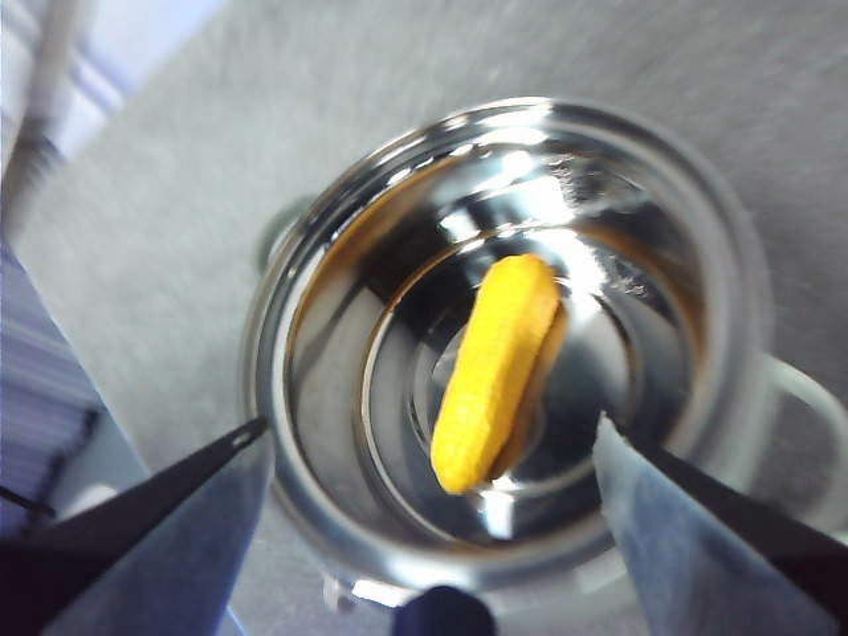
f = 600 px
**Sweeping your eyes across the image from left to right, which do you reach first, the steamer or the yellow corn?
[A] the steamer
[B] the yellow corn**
[A] the steamer

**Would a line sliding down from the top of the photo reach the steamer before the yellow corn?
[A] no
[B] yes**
[B] yes

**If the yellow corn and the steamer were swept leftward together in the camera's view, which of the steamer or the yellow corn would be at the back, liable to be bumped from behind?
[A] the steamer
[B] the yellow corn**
[B] the yellow corn

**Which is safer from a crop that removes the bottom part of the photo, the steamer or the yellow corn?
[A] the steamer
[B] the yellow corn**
[A] the steamer

